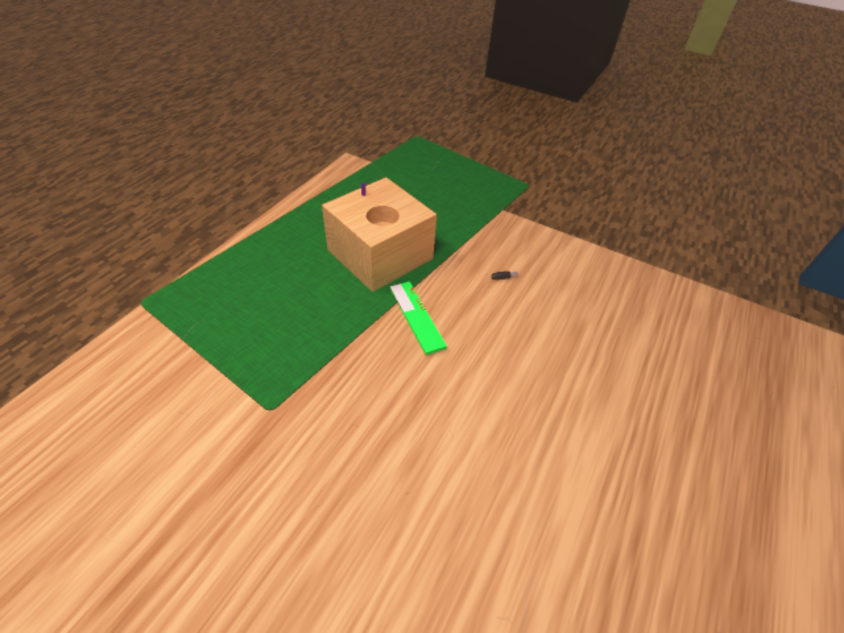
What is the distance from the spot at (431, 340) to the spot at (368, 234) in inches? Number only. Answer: 5.2
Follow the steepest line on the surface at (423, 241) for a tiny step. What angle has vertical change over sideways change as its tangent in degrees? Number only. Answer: 90
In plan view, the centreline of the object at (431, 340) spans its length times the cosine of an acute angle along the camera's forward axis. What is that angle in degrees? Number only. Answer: 27
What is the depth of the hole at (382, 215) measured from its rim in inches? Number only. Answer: 0.9
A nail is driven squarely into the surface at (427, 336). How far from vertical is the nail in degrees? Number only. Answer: 1
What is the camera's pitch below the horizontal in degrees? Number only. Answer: 49
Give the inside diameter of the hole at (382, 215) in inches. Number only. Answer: 1.5
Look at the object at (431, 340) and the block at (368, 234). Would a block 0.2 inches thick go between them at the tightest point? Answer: Yes
